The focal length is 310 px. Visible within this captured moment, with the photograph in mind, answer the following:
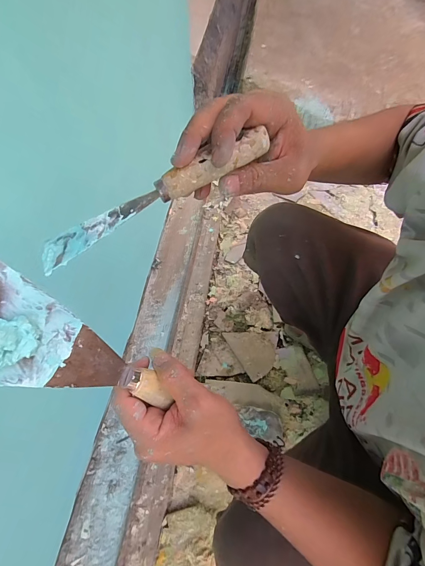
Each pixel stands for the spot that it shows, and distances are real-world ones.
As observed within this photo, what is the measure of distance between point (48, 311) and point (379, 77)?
1.502 metres

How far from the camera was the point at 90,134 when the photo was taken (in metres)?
1.049

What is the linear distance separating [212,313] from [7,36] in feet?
3.155

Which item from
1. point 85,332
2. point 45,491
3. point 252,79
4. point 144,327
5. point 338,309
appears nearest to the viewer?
point 85,332

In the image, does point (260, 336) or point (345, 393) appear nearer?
point (345, 393)

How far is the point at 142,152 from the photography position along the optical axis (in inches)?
44.33

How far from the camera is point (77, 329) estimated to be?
0.216m

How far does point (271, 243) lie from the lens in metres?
0.471

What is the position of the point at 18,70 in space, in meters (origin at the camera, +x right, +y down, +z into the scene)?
(-0.575, -0.631, 0.911)

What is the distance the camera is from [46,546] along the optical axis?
80.5 centimetres

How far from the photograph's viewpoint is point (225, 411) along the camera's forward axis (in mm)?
236

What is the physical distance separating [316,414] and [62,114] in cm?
112.6

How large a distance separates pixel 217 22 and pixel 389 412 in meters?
1.527

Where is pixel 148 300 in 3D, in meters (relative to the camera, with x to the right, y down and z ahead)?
(-0.164, 0.045, 0.786)

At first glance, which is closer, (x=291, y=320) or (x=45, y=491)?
(x=291, y=320)

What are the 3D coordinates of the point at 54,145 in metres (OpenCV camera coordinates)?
(-0.540, -0.470, 1.049)

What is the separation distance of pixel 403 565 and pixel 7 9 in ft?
4.296

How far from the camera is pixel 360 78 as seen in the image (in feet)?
3.812

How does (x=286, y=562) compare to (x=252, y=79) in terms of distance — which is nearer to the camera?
(x=286, y=562)

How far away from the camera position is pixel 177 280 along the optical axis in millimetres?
814

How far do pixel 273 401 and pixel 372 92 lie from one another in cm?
115.5

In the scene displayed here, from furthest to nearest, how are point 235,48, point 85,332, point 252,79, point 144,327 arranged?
point 235,48 > point 252,79 > point 144,327 > point 85,332

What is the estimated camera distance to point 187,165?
21.1 cm
